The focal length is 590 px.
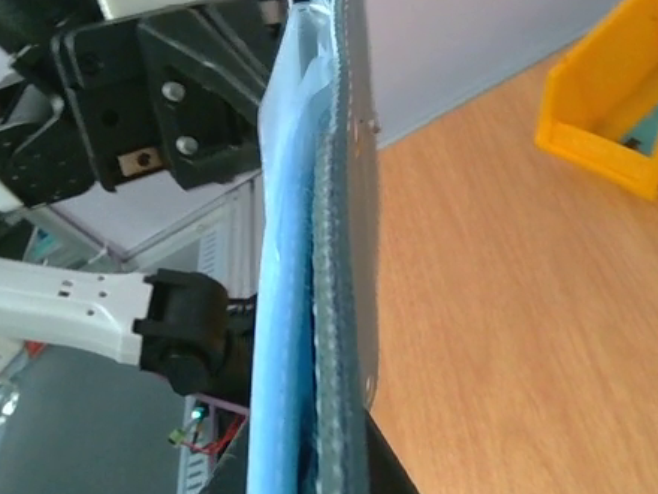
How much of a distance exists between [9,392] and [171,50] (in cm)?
78.6

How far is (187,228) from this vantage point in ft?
2.67

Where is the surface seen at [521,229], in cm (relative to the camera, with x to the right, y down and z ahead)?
(16.6, -1.5, 51.5)

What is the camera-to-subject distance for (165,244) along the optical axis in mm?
828

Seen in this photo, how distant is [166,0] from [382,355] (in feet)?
1.22

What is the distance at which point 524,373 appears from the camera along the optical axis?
0.44 metres

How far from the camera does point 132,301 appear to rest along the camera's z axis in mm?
470

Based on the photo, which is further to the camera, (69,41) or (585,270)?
(585,270)

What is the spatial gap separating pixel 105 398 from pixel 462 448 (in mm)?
455

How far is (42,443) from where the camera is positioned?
720mm

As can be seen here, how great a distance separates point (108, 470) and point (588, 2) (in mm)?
735

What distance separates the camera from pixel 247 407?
52.8 cm

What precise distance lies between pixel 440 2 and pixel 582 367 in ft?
1.37

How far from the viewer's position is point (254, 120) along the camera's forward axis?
17.7 centimetres

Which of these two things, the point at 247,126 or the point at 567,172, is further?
the point at 567,172

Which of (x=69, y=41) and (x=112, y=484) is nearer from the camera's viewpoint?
(x=69, y=41)

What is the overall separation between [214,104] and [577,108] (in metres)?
0.40

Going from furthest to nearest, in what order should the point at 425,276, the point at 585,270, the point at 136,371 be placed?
the point at 136,371, the point at 425,276, the point at 585,270

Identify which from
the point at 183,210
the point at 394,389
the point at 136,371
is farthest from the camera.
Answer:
the point at 183,210

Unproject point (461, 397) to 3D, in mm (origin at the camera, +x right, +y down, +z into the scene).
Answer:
(101, 115, 460)

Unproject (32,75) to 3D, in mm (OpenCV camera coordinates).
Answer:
(-147, -84, 280)

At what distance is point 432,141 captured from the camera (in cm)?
64.4

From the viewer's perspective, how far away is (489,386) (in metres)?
0.45
